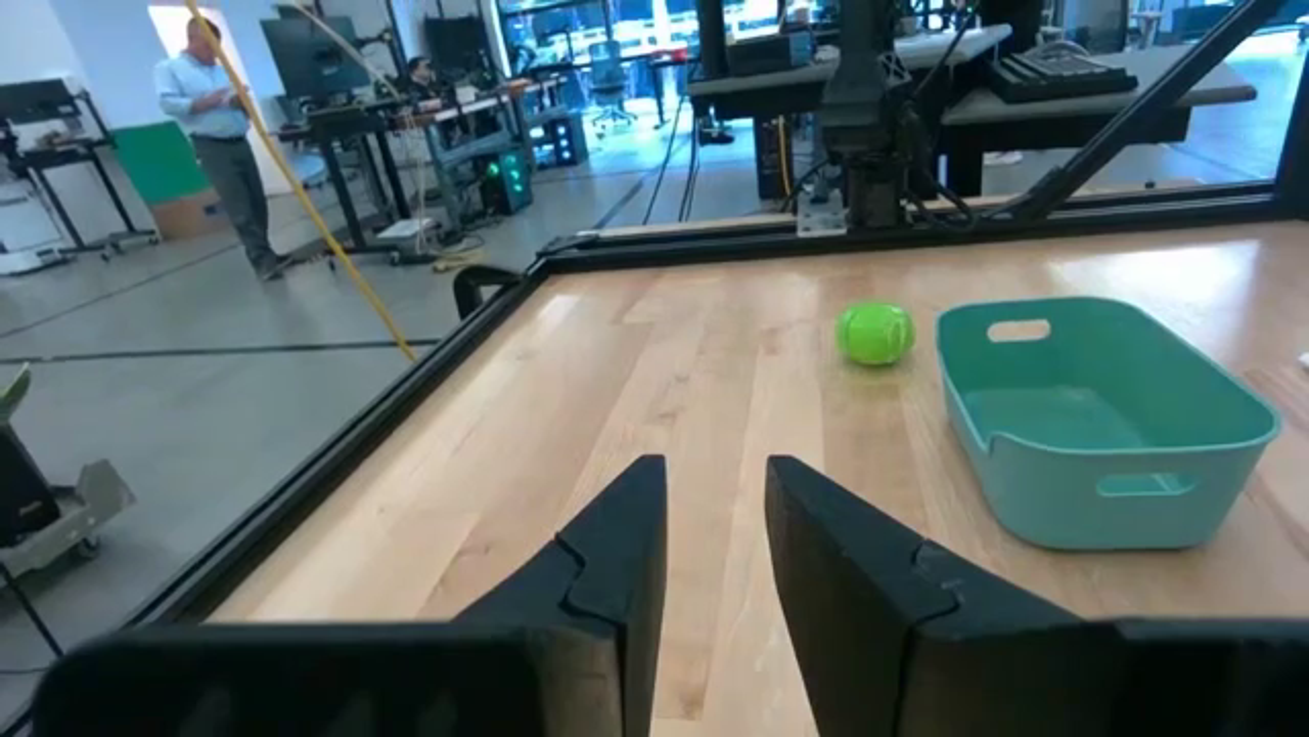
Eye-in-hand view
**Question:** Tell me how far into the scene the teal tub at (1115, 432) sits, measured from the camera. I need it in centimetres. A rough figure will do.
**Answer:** 34 centimetres.

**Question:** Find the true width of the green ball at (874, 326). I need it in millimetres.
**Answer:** 50 millimetres.

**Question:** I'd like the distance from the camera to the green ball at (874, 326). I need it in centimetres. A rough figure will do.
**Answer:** 44 centimetres.

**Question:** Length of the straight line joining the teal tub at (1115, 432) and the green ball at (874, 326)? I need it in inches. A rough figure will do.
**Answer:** 6 inches.

